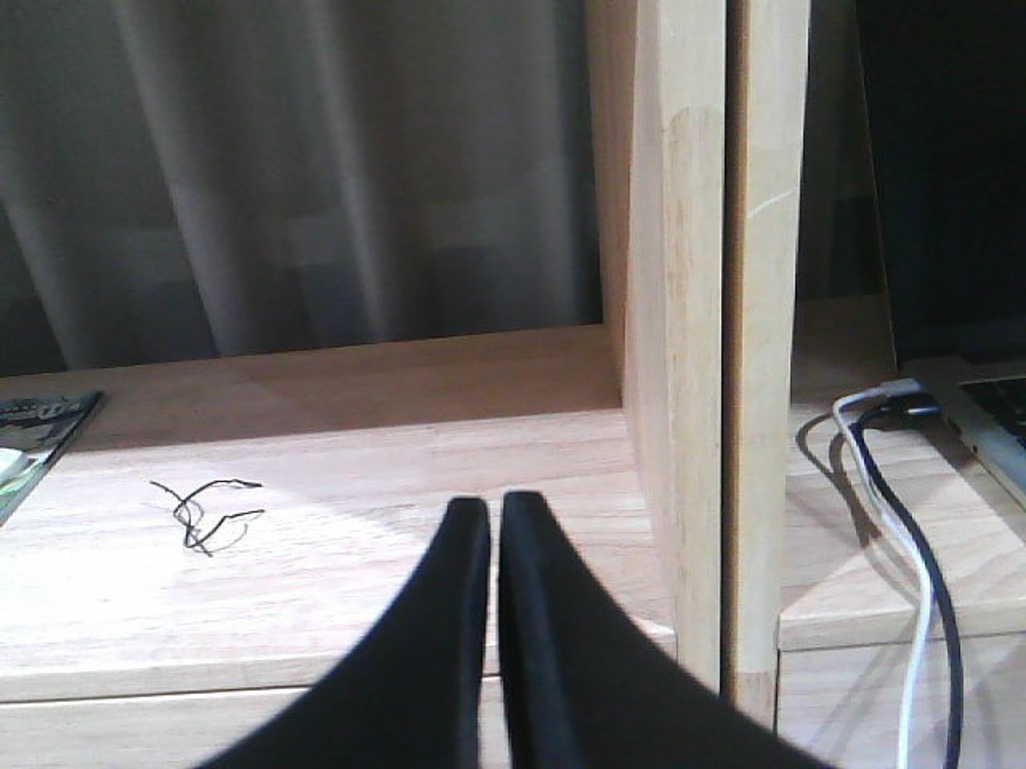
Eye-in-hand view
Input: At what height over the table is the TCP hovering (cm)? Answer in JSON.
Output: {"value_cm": 16.1}
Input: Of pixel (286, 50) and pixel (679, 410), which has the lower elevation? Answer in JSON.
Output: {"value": "pixel (679, 410)"}
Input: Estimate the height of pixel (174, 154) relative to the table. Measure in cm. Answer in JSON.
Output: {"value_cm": 14.8}
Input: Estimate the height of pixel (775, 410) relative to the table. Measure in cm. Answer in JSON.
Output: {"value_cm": 9.9}
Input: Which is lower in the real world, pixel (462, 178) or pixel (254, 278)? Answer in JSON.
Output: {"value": "pixel (254, 278)"}
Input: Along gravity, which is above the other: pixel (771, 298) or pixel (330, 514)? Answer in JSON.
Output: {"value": "pixel (771, 298)"}
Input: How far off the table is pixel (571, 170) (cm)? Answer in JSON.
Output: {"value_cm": 10.8}
